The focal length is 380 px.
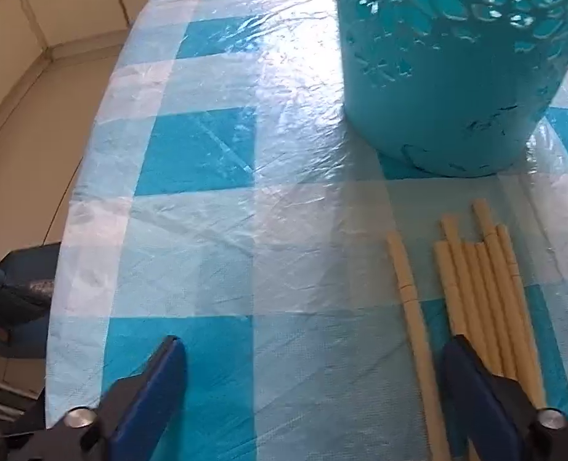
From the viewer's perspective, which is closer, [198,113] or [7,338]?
[198,113]

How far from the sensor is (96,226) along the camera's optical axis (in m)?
0.154

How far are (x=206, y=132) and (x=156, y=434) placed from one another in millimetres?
139

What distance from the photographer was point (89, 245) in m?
0.149

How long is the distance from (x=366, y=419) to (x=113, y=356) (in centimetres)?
9.0

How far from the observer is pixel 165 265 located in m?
0.141

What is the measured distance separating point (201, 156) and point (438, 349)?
0.130m

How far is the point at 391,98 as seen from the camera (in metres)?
0.138

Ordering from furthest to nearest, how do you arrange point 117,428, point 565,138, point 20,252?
point 20,252, point 565,138, point 117,428

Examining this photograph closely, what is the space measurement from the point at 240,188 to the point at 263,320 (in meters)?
0.060

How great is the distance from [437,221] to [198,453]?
4.84 inches

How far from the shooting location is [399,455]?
0.097 m

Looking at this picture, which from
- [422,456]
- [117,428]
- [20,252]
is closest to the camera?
[117,428]

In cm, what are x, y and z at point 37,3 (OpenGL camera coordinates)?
(-83.6, 75.5, -89.4)

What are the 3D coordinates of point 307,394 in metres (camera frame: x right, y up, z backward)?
(0.007, -0.052, -0.111)

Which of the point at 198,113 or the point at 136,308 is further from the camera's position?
the point at 198,113

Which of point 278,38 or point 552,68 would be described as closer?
point 552,68

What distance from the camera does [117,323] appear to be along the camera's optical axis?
0.129 meters

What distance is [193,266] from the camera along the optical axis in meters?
0.140

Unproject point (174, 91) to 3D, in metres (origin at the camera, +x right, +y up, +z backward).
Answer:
(-0.064, 0.080, -0.202)

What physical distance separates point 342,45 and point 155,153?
10.1 cm

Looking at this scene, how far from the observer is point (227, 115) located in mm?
186

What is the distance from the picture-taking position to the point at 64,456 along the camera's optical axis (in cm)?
5.8
